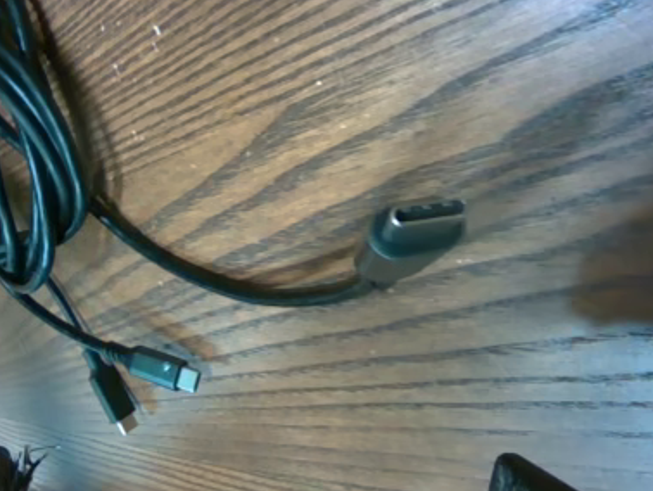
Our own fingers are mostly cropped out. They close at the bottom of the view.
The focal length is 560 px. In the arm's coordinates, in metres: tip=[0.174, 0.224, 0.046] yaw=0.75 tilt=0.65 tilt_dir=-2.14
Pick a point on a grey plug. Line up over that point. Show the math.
Grey plug: pixel (417, 229)
Going straight down, the gripper lands at: (409, 313)
Error right in the image ≈ 0.003 m
Error up in the image ≈ 0.029 m
Image right, in the arm's axes = (cos(yaw), sin(yaw)) = (cos(0.75), sin(0.75)) = (0.732, 0.682)
Image up, in the arm's axes = (-sin(yaw), cos(yaw)) = (-0.682, 0.732)
Move = error right × image right + error up × image up = 0.003 × (0.732, 0.682) + 0.029 × (-0.682, 0.732) = (-0.018, 0.023) m
New position = tip + move = (0.174, 0.224) + (-0.018, 0.023) = (0.156, 0.247) m
Length of the move = √((-0.018)² + 0.023²) = 0.029 m
Already lined up (within 0.02 m)? 0.029 ≥ 0.02, so no
